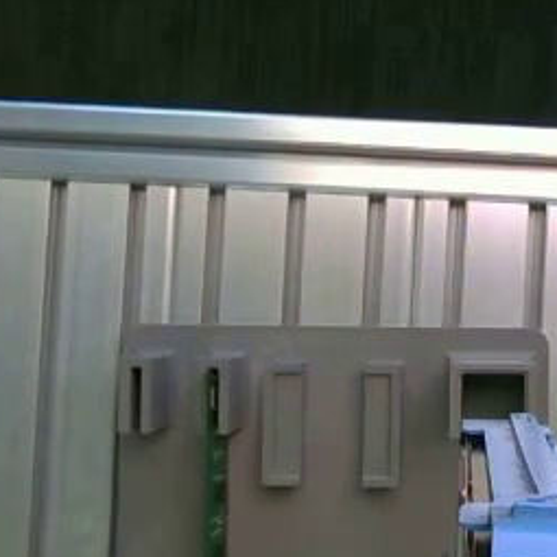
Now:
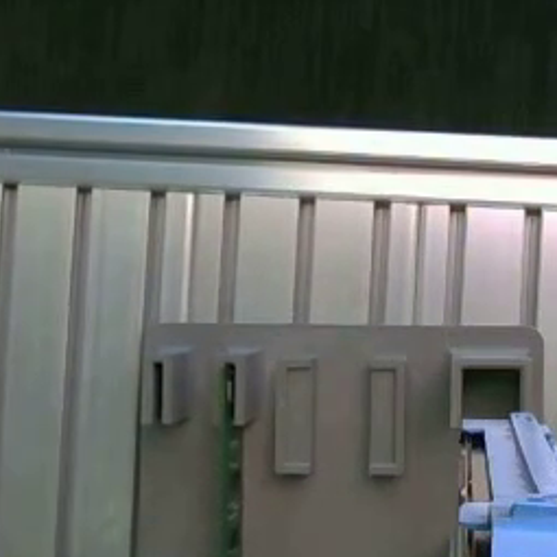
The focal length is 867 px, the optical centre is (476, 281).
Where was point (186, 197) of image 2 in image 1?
[168, 191]
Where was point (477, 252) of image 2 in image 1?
[478, 249]
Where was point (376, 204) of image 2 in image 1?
[371, 198]
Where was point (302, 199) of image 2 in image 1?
[292, 193]
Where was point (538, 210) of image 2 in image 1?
[543, 205]
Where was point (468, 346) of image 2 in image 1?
[468, 349]
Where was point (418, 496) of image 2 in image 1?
[415, 510]
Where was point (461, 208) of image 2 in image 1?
[462, 203]
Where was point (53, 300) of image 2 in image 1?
[26, 300]
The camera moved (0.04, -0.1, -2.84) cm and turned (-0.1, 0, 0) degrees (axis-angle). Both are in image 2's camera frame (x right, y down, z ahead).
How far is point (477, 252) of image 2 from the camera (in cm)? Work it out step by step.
Same point in image 1: (478, 249)
Lens distortion: small
Corrected for the turn = (478, 249) rotated by (0.1, 0, 0) degrees = (478, 247)
Shift in y = 247 − 252 = -5 px, too small to triangulate
Depth by eye ≈ 45.6 cm
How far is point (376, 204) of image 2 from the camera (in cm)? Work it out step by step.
Same point in image 1: (371, 198)
Lens distortion: small
Corrected for the turn = (371, 198) rotated by (0.1, 0, 0) degrees = (371, 196)
Shift in y = 196 − 204 = -8 px, too small to triangulate
Depth by eye ≈ 45.6 cm
